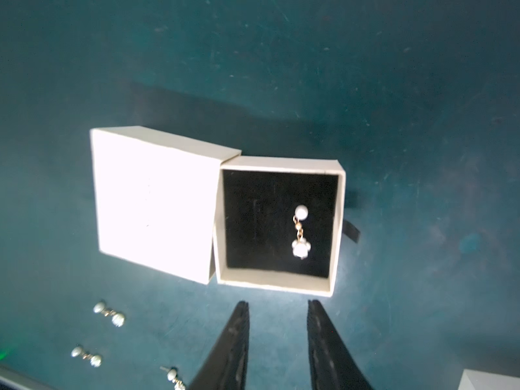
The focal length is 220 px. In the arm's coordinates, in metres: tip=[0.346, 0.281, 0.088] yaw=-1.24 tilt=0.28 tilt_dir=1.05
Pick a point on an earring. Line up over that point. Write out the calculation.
Earring: pixel (301, 245)
Where the gripper would land: (288, 251)
Offset right in the picture ≈ 0.010 m
Offset up in the picture ≈ 0.006 m
Picture right, in the arm's axes = (cos(yaw), sin(yaw)) = (cos(-1.24), sin(-1.24)) = (0.325, -0.946)
Picture up, in the arm's axes = (-sin(yaw), cos(yaw)) = (0.946, 0.325)
Move = offset right × picture right + offset up × picture up = 0.010 × (0.325, -0.946) + 0.006 × (0.946, 0.325) = (0.009, -0.008) m
Target = tip + move = (0.346, 0.281) + (0.009, -0.008) = (0.355, 0.273) m
Distance to move = √(0.009² + (-0.008)²) = 0.012 m
Lined up before the move (within 0.02 m)? 0.012 < 0.02, so yes
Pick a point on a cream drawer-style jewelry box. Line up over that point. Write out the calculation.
Cream drawer-style jewelry box: pixel (197, 206)
Where the gripper would land: (288, 251)
Offset right in the picture ≈ -0.054 m
Offset up in the picture ≈ 0.031 m
Picture right, in the arm's axes = (cos(yaw), sin(yaw)) = (cos(-1.24), sin(-1.24)) = (0.325, -0.946)
Picture up, in the arm's axes = (-sin(yaw), cos(yaw)) = (0.946, 0.325)
Move = offset right × picture right + offset up × picture up = -0.054 × (0.325, -0.946) + 0.031 × (0.946, 0.325) = (0.012, 0.061) m
Target = tip + move = (0.346, 0.281) + (0.012, 0.061) = (0.358, 0.342) m
Distance to move = √(0.012² + 0.061²) = 0.062 m
Lined up before the move (within 0.02 m)? 0.062 ≥ 0.02, so no
